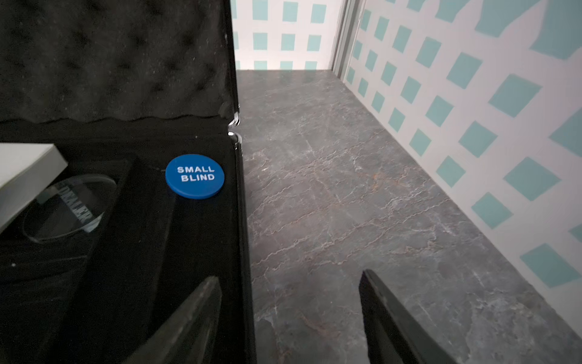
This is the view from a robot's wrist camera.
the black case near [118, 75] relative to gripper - 13.5cm left, 8.3cm up and 11.4cm forward
